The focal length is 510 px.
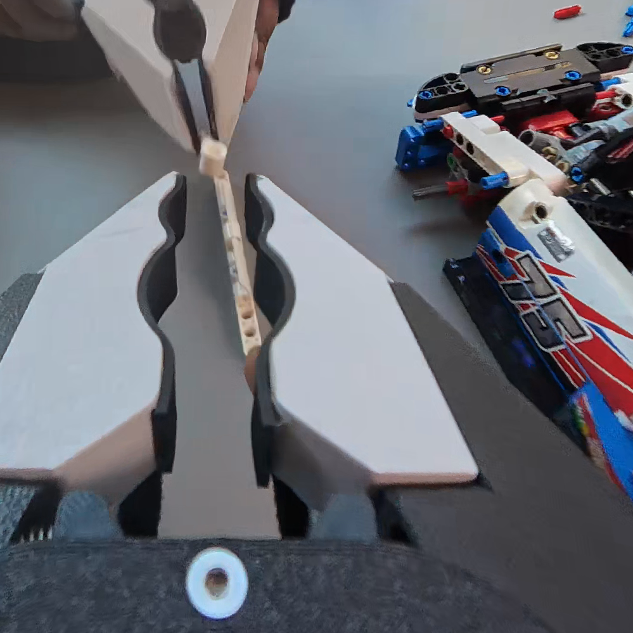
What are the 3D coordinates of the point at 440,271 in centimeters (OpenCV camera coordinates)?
(4.9, -2.2, 23.0)

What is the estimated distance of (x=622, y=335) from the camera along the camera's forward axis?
0.17 metres

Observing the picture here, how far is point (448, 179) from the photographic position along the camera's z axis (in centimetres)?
24.9

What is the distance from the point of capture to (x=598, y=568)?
67 mm

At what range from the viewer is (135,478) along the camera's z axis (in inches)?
2.94

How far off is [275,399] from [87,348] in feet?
0.10

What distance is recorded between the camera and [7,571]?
0.05 meters

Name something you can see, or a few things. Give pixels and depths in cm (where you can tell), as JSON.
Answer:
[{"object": "connector", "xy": [213, 154], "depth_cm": 14.3}, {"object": "car", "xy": [599, 242], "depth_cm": 17.8}, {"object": "beam", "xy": [234, 249]}]

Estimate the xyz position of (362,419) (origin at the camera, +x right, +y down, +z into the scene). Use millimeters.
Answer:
(5, 13, 75)

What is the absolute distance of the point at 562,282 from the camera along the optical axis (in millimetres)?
183

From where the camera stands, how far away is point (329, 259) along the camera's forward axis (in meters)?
0.10

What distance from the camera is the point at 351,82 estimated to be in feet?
0.95
